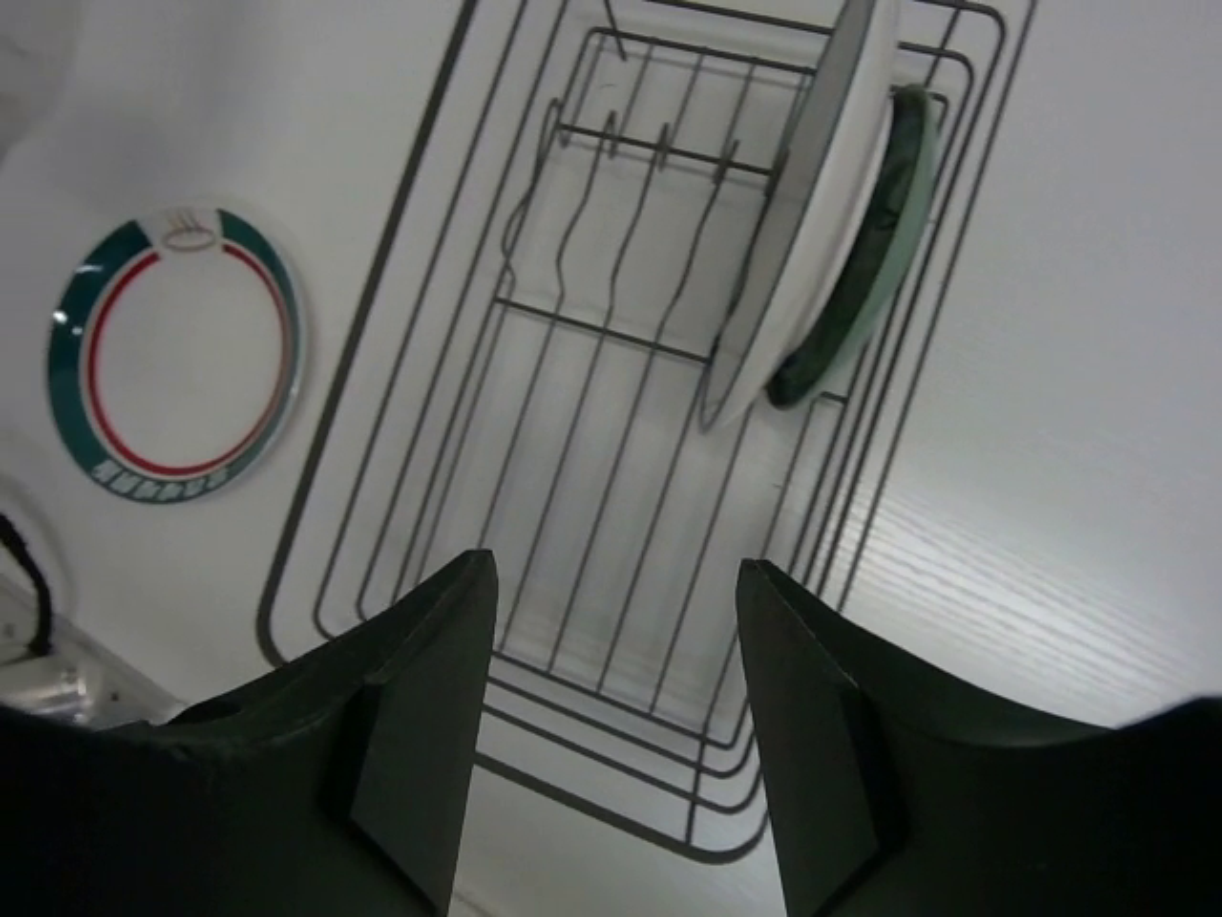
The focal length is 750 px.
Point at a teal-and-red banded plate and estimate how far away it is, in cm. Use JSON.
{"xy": [176, 348], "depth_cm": 50.1}
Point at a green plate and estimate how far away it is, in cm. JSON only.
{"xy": [892, 228], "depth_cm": 27.7}
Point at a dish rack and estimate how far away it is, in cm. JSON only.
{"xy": [592, 170], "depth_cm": 44.7}
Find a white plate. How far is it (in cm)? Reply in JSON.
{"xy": [816, 209], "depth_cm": 23.8}
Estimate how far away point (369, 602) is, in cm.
45.5
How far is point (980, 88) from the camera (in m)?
0.408
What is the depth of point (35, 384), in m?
0.522
